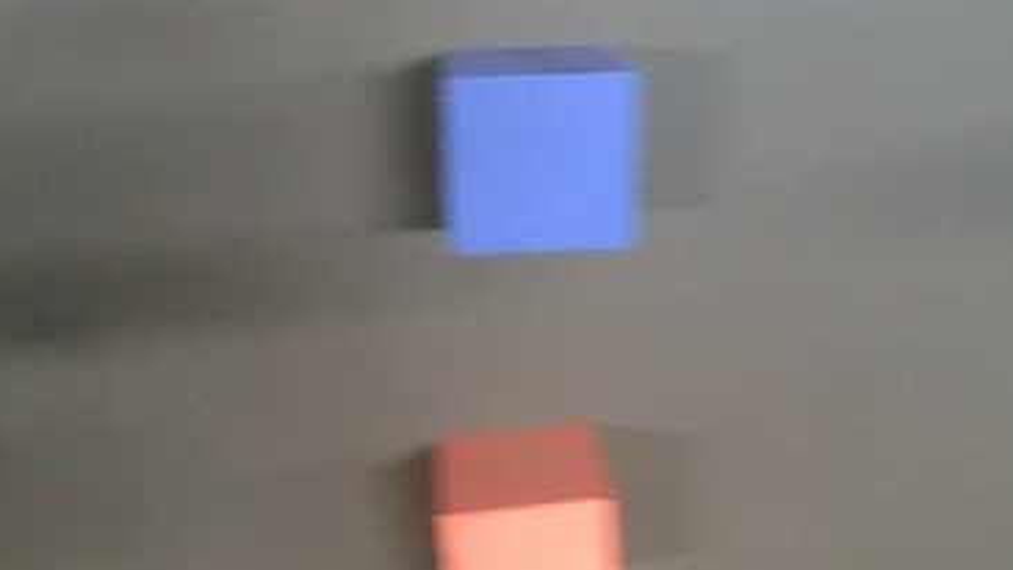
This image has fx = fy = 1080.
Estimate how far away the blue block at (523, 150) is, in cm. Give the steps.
True span ≈ 6.4 cm
Endpoints: (441, 150), (640, 150)
Apparent span = 640 − 441 = 199 px
Distance from the camera = focal length × true span ÷ apparent span = 1080 × 6.4 ÷ 199 = 34.7 cm
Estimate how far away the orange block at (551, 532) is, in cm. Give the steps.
True span ≈ 6.6 cm
Endpoints: (439, 545), (618, 525)
Apparent span = √((618 − 439)² + (545 − 525)²) = 180 px
Distance from the camera = focal length × true span ÷ apparent span = 1080 × 6.6 ÷ 180 = 39.6 cm
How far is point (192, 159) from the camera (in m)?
0.41
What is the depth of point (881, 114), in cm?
40.5
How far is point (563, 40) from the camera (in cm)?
39.4
